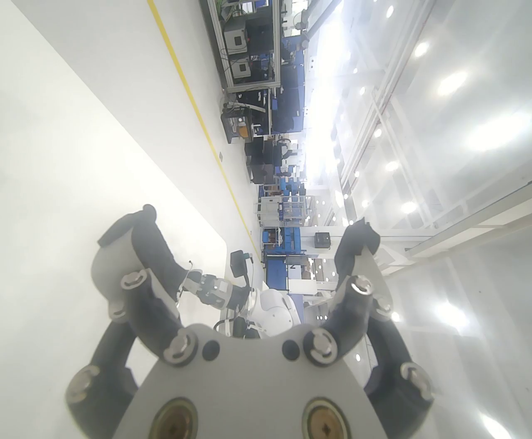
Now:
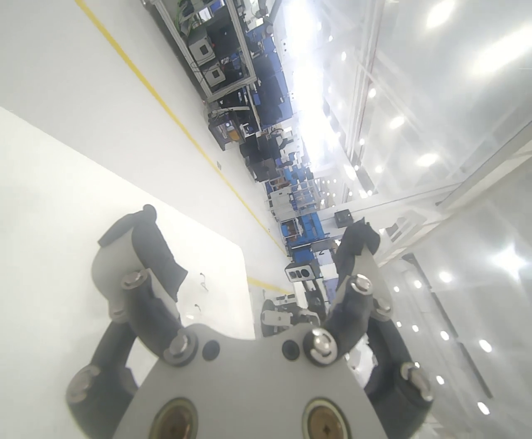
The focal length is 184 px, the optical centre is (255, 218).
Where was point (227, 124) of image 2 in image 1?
[239, 119]
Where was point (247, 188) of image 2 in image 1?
[241, 186]
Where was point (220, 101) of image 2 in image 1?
[239, 95]
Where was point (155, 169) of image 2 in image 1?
[158, 142]
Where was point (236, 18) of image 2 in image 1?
[277, 22]
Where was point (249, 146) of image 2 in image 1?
[254, 146]
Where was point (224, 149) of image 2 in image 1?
[230, 142]
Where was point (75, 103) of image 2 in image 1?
[95, 51]
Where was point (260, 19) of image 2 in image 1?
[298, 30]
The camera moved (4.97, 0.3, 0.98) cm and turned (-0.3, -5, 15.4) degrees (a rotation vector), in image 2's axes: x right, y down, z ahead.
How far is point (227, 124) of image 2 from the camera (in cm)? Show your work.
In image 1: (239, 119)
Lens distortion: small
Without the rotation = (239, 119) rotated by (0.3, 5, -15.4) degrees = (229, 124)
Disparity in x = 229 − 227 = 2 px, too small to triangulate
Depth ≈ 288.3 cm
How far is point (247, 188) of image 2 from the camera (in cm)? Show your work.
In image 1: (241, 186)
Lens distortion: small
Without the rotation = (241, 186) rotated by (0.3, 5, -15.4) degrees = (249, 188)
Disparity in x = 249 − 247 = 2 px, too small to triangulate
Depth ≈ 408.1 cm
